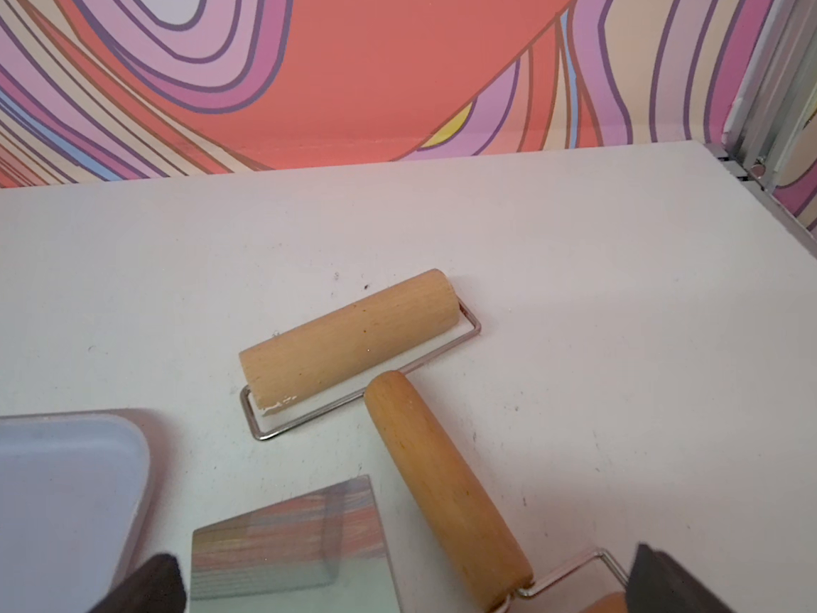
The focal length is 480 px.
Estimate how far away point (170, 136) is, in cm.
41.1
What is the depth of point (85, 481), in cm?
20.7
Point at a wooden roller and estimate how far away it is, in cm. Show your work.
Position in the image: (347, 341)
Endpoints: (249, 385), (456, 295)
Span in pixels = sqrt((456 - 249)^2 + (385 - 295)^2) = 226 px
Real span: about 10.8 cm
Depth = focal length * real span / span in pixels = 480 * 10.8 / 226 = 22.9 cm
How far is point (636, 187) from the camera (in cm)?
35.6
